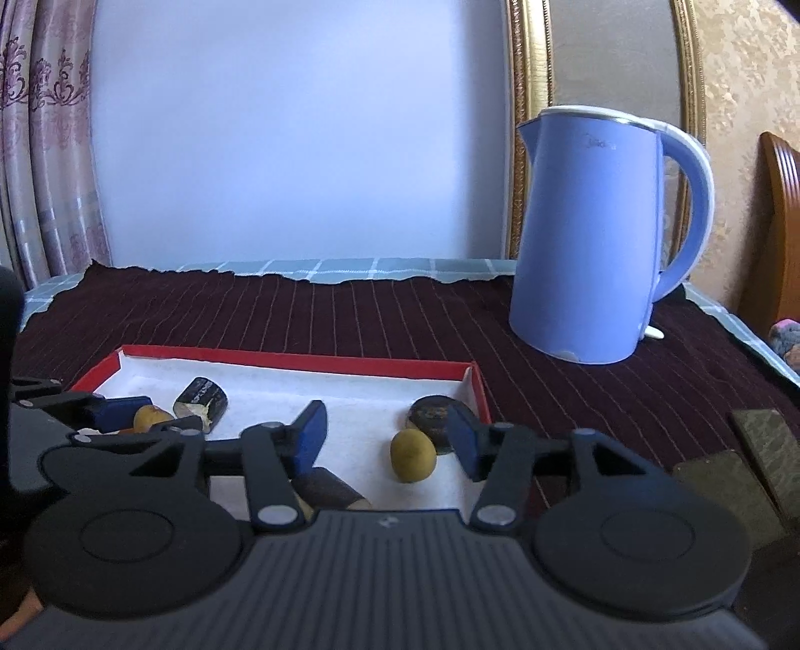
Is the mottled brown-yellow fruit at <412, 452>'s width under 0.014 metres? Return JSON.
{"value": false}
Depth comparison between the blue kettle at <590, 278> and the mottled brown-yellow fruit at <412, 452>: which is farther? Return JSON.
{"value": "blue kettle"}
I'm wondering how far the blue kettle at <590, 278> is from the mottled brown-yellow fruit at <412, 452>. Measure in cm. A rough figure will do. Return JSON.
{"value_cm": 22}
